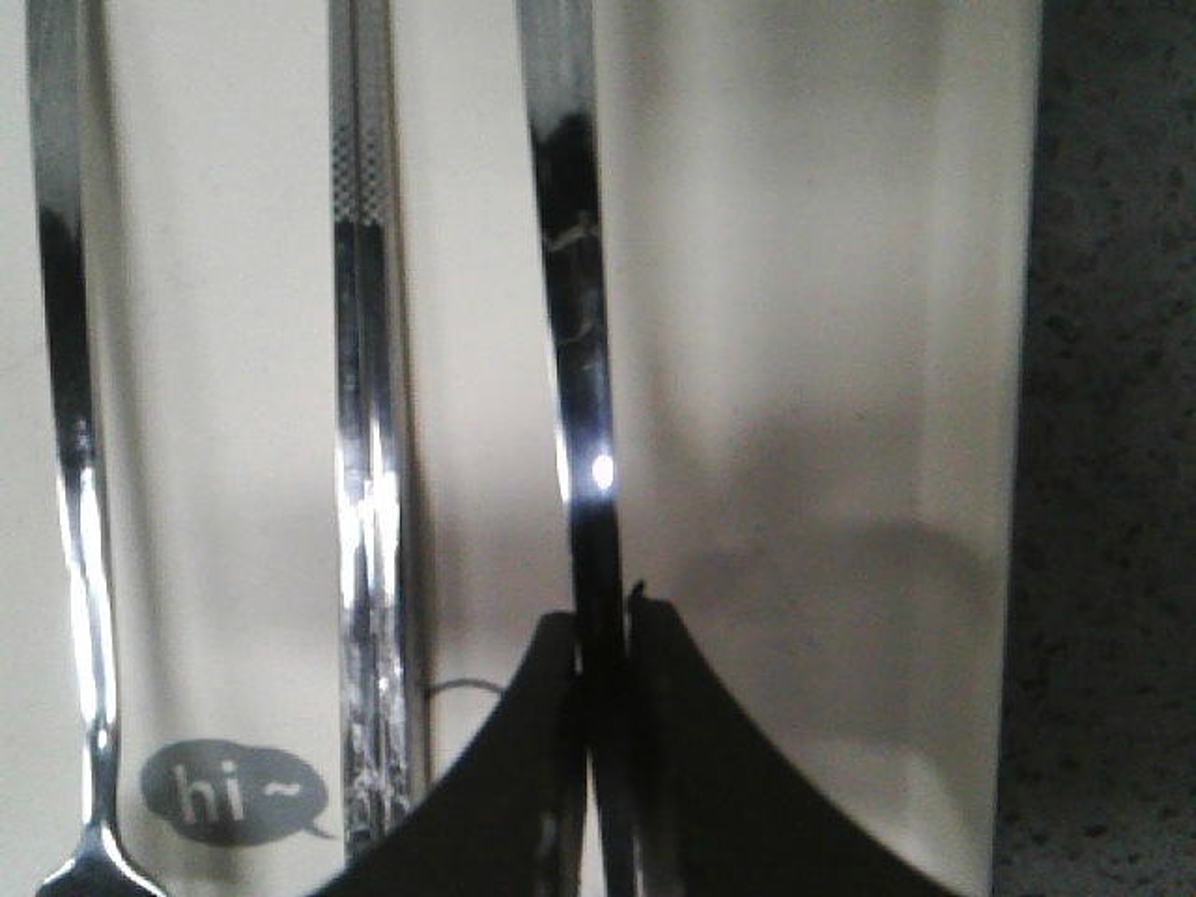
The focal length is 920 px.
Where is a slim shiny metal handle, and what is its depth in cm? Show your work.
Position in the image: (384, 720)
Edge pixels: (338, 428), (407, 427)
Apparent size = √((407 - 338)² + (428 - 427)²) = 69 px
True size ≈ 1.1 cm
Distance from the camera = focal length · true size / apparent size = 920 · 1.1 / 69 = 14.7 cm
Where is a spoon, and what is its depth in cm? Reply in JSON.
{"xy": [98, 869], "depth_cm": 13.7}
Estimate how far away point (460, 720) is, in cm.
14.3
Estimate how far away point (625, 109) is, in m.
0.13
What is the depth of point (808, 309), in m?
0.13
